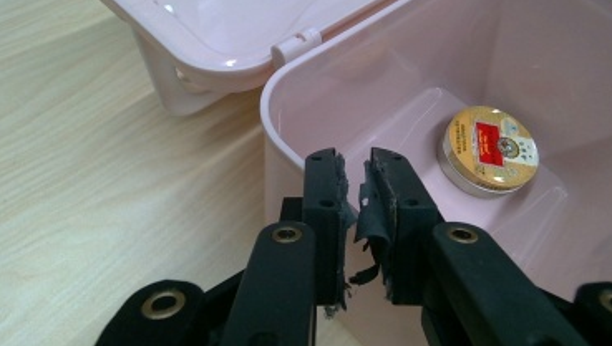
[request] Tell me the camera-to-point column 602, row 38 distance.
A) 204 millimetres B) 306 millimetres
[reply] A
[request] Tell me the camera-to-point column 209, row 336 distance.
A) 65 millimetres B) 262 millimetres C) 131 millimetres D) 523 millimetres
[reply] A
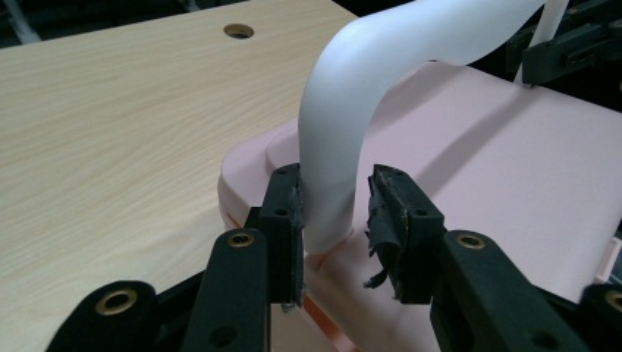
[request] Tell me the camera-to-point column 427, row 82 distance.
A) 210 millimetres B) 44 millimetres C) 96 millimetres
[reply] A
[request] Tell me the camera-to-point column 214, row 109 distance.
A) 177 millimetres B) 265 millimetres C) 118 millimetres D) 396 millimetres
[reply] D
